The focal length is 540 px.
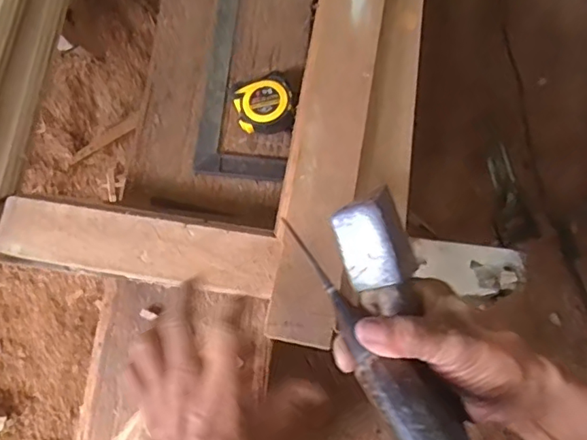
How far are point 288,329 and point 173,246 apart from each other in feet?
0.486

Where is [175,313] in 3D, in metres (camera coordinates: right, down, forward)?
(-0.087, 0.069, 0.392)

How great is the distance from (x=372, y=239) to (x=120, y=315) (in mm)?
354

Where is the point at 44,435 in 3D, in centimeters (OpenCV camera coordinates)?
(-50.3, 43.6, 105.1)

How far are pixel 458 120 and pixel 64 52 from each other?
92.3 centimetres

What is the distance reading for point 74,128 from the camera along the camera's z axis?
1115mm

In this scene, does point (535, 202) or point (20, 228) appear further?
point (535, 202)

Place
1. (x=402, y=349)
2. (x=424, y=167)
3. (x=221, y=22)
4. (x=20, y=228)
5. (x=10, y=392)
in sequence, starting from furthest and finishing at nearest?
(x=424, y=167)
(x=10, y=392)
(x=221, y=22)
(x=20, y=228)
(x=402, y=349)

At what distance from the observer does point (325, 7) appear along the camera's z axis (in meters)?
0.589

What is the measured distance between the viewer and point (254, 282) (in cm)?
54.1

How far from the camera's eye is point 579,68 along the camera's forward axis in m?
1.428

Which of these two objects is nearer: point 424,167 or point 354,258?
point 354,258

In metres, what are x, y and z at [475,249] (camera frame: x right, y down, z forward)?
(0.192, 0.031, 0.589)

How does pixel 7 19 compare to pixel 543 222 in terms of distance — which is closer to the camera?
pixel 7 19

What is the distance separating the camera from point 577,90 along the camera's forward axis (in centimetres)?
143.8

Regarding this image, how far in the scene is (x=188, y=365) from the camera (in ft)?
1.224

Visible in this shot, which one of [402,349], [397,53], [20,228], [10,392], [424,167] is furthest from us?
[424,167]

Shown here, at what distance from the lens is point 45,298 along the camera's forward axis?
1095mm

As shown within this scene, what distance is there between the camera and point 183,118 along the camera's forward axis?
660 mm

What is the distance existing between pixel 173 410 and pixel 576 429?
26.5 cm

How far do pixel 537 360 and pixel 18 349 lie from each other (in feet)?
3.350

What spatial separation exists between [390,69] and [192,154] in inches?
9.76

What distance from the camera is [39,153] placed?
3.506 ft
